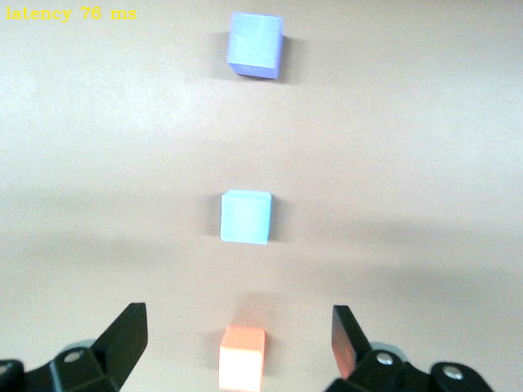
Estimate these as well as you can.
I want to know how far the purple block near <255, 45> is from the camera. 38.5 centimetres
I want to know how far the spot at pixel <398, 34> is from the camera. 42.6 centimetres
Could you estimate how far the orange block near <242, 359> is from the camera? 45.6 centimetres
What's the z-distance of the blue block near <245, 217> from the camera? 42.1 centimetres
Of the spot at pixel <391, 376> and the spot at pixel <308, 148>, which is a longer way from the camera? the spot at pixel <308, 148>
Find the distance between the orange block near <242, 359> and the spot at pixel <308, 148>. 32.1 centimetres
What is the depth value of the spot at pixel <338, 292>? 48.8 centimetres
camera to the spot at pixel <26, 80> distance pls 47.6 centimetres
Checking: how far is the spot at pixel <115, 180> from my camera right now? 48.9 centimetres
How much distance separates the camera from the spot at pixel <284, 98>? 45.1 centimetres
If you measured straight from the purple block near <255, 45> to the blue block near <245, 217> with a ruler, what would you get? 21.6 centimetres
